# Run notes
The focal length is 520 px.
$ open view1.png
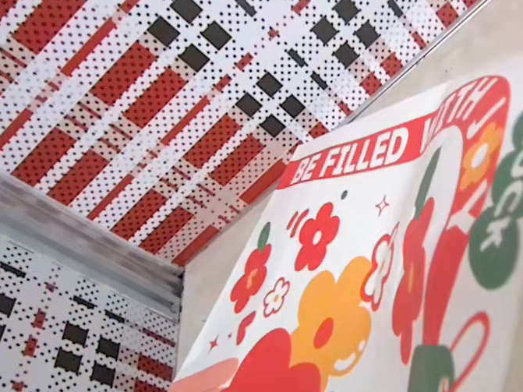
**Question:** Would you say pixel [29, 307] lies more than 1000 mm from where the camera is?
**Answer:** No

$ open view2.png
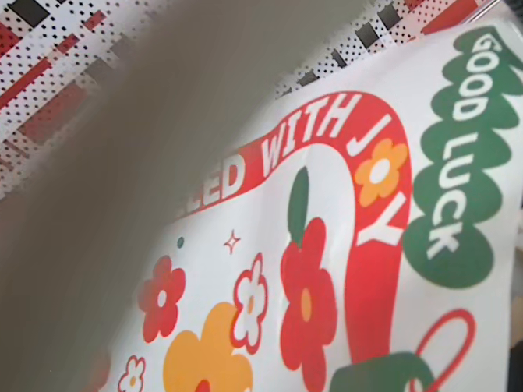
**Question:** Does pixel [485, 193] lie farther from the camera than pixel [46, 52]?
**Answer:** No

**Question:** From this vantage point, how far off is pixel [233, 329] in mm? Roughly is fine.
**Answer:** Roughly 165 mm

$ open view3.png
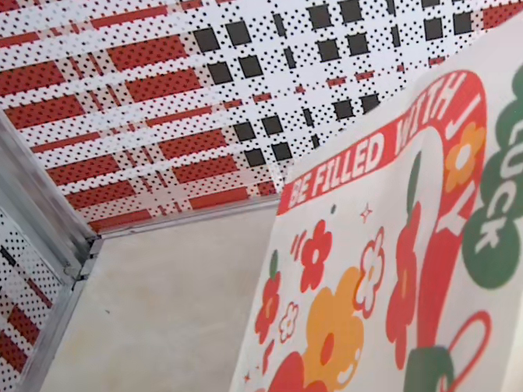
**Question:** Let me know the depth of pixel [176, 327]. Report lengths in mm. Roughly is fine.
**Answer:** Roughly 527 mm

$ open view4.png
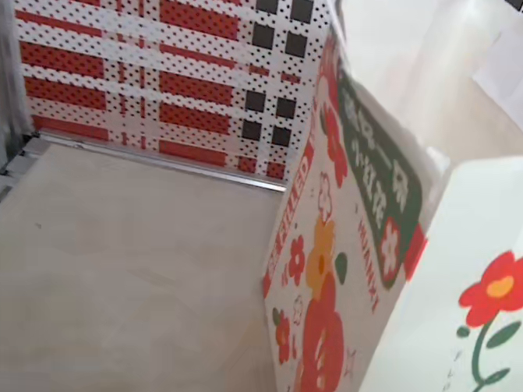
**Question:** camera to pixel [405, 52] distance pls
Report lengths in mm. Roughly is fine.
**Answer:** Roughly 323 mm

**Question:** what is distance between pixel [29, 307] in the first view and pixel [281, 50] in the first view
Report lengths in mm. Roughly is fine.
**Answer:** Roughly 332 mm

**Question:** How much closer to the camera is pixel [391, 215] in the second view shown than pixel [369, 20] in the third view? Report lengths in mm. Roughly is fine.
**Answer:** 400 mm

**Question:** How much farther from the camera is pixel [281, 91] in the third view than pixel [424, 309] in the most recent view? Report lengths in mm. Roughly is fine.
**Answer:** 380 mm

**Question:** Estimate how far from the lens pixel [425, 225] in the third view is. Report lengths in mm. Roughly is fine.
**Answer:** Roughly 111 mm

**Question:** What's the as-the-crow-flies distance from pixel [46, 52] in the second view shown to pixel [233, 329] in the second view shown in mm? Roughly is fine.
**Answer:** Roughly 449 mm

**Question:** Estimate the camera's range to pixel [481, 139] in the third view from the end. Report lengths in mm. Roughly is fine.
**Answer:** Roughly 113 mm

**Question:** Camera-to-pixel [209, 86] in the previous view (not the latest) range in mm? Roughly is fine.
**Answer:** Roughly 586 mm

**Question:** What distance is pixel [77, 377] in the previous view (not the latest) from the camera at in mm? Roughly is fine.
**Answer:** Roughly 526 mm

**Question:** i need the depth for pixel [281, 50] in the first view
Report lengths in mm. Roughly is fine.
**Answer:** Roughly 566 mm

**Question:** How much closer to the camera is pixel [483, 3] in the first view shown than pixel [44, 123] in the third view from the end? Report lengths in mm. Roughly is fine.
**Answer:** 86 mm

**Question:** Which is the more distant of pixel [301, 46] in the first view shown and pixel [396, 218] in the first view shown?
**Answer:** Pixel [301, 46] in the first view shown

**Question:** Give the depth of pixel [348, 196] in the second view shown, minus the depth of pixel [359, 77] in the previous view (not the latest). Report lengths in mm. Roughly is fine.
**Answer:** -422 mm

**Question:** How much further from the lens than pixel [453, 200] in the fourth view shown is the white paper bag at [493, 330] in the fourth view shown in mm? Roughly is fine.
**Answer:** Roughly 52 mm

